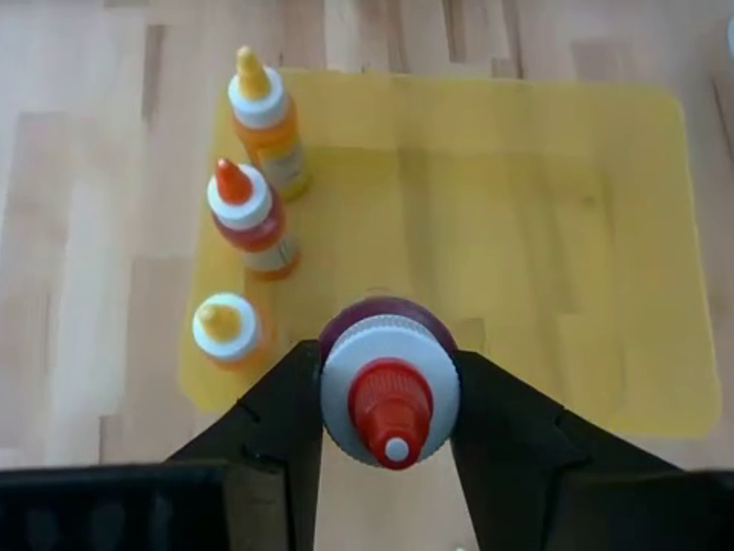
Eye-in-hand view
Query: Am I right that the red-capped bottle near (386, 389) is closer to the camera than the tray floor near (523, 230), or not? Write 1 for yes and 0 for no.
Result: 1
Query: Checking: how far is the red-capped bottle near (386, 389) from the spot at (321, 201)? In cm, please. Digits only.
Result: 25
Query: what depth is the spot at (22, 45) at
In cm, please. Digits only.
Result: 35
